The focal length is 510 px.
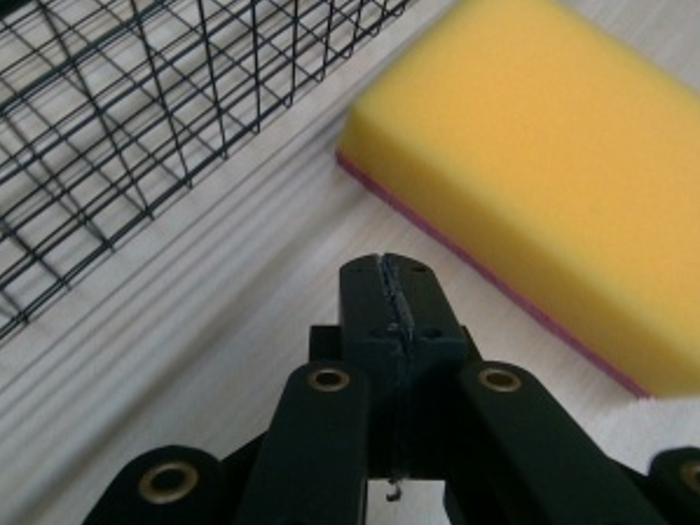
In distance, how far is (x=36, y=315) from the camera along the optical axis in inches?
5.01

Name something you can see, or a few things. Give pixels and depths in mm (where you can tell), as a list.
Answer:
- basket (17,134)
- sponge (593,205): 123 mm

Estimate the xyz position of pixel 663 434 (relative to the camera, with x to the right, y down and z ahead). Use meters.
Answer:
(0.085, 0.047, 0.139)

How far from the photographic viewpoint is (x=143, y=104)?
0.492 ft

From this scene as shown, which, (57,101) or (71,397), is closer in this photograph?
(71,397)

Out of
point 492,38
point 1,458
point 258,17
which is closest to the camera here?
point 1,458

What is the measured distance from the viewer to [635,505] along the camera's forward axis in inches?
1.96

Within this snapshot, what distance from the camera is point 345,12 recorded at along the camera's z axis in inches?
6.69

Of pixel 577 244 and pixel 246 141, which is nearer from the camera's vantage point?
pixel 577 244

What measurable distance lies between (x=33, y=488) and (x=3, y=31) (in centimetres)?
13.2

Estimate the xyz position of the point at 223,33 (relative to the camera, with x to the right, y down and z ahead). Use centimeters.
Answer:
(-4.1, -7.4, 16.2)

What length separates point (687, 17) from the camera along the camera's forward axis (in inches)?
7.60

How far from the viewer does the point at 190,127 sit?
15.0 cm

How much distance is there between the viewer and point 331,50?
0.166 meters

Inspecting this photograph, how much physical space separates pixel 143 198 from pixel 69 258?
0.025 metres

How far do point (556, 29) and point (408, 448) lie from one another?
0.399ft

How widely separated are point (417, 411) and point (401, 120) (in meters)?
0.074

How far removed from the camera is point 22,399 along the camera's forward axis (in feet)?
0.396
